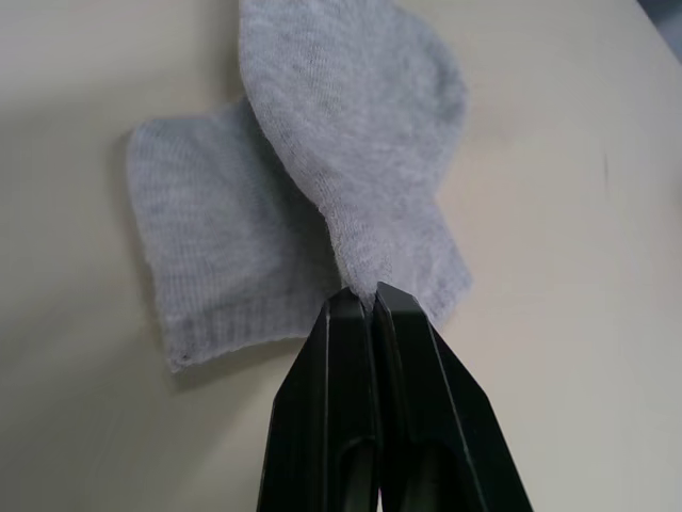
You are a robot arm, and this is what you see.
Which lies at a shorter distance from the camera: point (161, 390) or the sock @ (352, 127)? Point (161, 390).
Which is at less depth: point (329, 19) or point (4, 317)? Point (4, 317).
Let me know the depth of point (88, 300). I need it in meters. 0.092 metres.
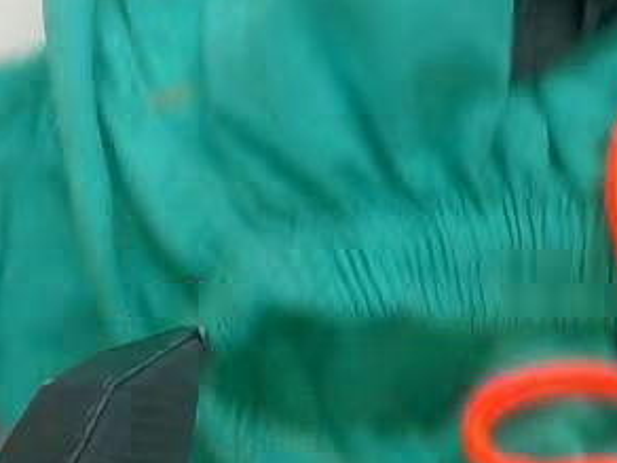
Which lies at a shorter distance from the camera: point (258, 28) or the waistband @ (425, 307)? The waistband @ (425, 307).
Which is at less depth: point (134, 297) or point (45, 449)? Point (45, 449).
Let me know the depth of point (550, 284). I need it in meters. 0.151 metres.
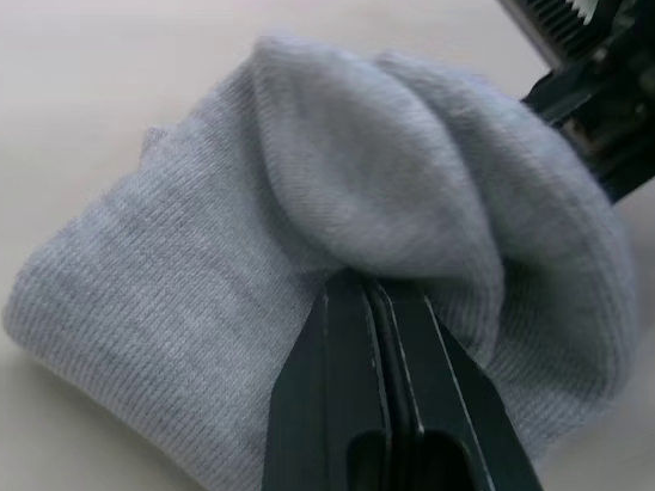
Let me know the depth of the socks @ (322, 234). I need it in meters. 0.086 metres.
